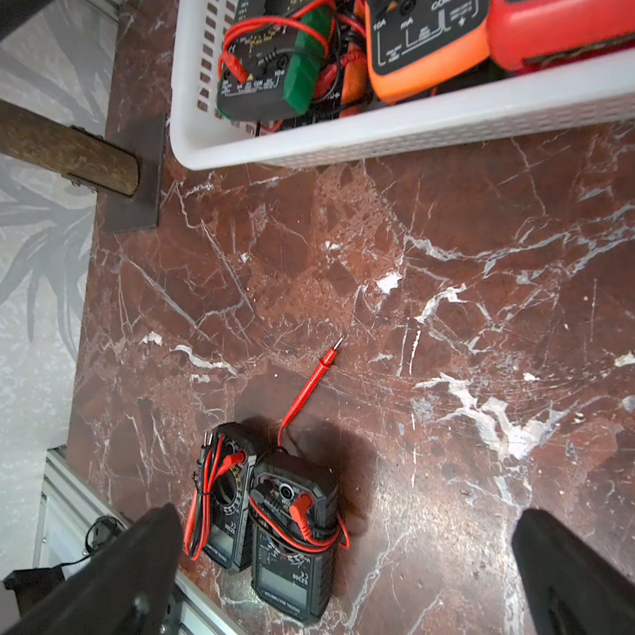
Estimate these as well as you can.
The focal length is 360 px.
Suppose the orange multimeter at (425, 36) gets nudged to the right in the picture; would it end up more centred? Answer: no
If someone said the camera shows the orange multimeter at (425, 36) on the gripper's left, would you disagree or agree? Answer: disagree
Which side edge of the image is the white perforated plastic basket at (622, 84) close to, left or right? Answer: right
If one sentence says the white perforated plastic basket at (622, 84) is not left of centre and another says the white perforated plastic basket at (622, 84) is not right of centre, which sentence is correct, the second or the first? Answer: the first
